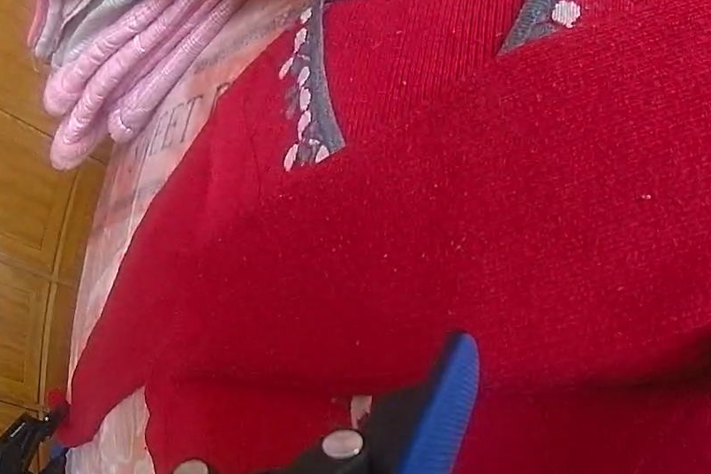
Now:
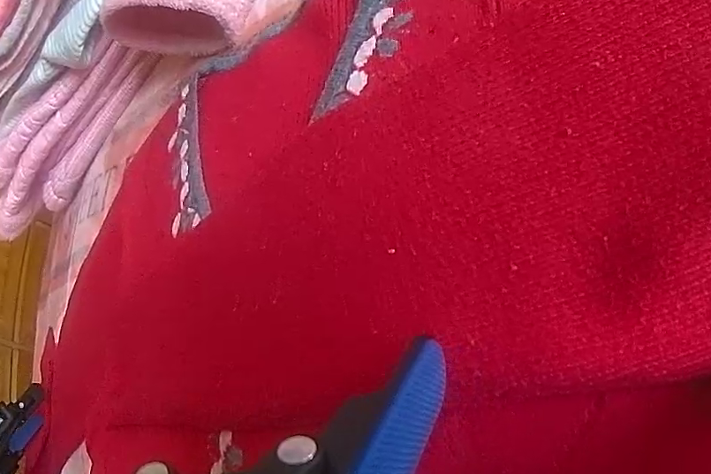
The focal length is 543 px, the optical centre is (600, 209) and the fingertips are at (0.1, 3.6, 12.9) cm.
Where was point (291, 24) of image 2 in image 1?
out of view
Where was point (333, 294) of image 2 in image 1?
[557, 241]
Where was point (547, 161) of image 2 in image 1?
out of view
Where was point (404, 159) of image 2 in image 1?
[659, 98]
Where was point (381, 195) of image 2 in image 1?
[629, 136]
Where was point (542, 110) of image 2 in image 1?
out of view
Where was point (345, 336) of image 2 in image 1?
[575, 290]
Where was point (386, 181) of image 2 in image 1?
[634, 121]
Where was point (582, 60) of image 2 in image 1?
out of view
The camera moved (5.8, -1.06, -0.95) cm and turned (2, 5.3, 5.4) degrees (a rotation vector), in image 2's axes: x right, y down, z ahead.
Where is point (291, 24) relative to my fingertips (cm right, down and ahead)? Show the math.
Same point in image 1: out of view, so can't triangulate
Estimated depth ≈ 23.2 cm
Right of the camera ≈ -15.7 cm
Down from the camera ≈ -9.4 cm
Offset = (right, down, depth) - fingertips = (-15.7, -9.4, 23.2) - (0.1, 3.6, 12.9) = (-15.8, -13.0, 10.3) cm
Between the fingers? no
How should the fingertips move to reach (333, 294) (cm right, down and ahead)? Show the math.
Same point in image 1: (557, 241)
Lens distortion: too large to triangulate
Estimated depth ≈ 15.0 cm
Right of the camera ≈ -8.1 cm
Down from the camera ≈ 2.6 cm
Offset = (right, down, depth) - fingertips = (-8.1, 2.6, 15.0) - (0.1, 3.6, 12.9) = (-8.2, -1.0, 2.1) cm
Between the fingers? no
